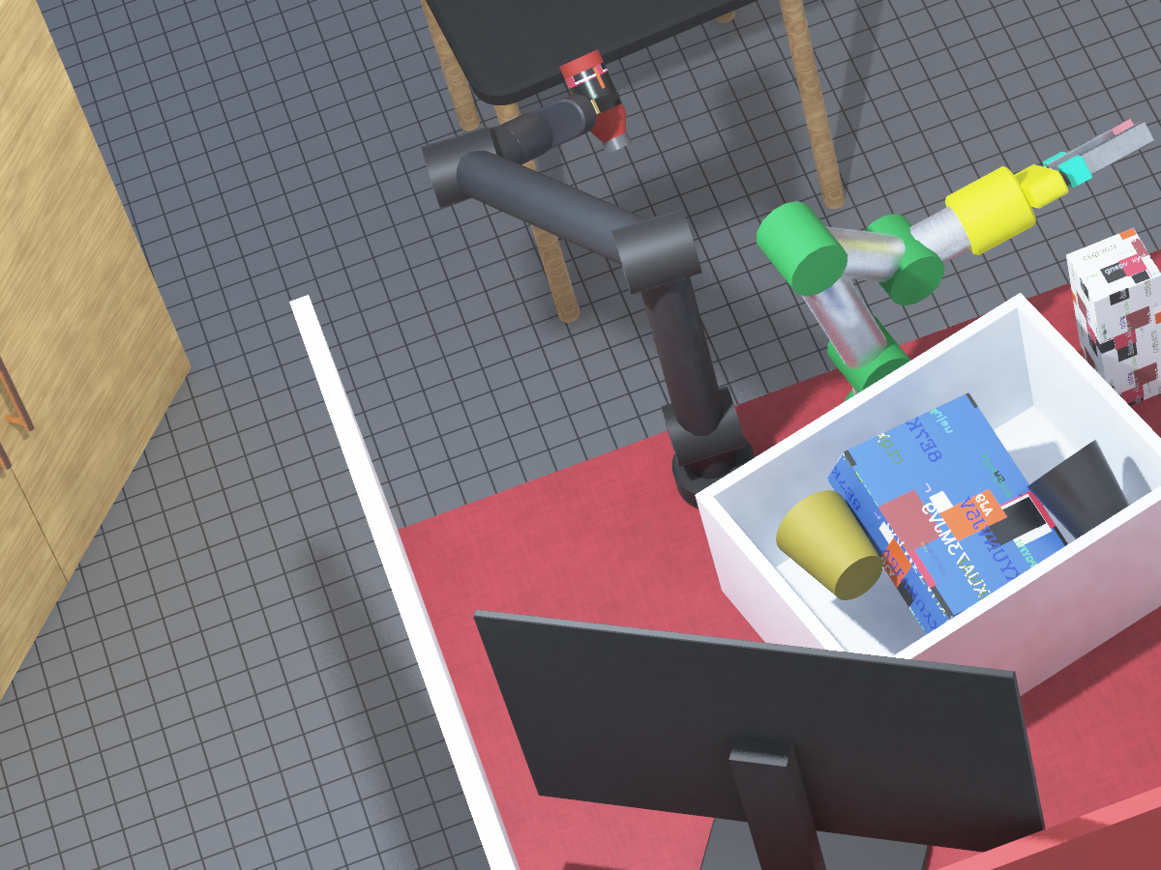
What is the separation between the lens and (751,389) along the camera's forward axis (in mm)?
5451

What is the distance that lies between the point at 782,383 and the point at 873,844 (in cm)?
133.7

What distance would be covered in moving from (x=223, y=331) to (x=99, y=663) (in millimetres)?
533

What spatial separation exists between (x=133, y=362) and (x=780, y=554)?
135.1cm

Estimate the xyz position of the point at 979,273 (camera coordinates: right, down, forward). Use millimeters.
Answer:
(513, -208, 5495)

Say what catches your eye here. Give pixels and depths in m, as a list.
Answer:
- bottle (596, 85): 4.607 m

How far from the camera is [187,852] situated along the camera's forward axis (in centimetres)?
518.8

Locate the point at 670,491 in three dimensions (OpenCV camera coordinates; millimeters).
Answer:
(95, 60, 4513)

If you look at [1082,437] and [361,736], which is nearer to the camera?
[1082,437]

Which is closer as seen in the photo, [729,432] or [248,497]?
[729,432]

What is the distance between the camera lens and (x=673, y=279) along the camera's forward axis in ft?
13.638

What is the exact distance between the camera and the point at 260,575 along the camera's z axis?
5419 millimetres

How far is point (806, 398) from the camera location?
4.554 m

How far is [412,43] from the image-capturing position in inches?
233.23

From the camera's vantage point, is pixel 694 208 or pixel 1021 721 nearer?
pixel 1021 721

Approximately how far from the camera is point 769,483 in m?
4.324

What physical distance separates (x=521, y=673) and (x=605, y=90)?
0.866m

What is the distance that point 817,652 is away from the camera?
12.559ft
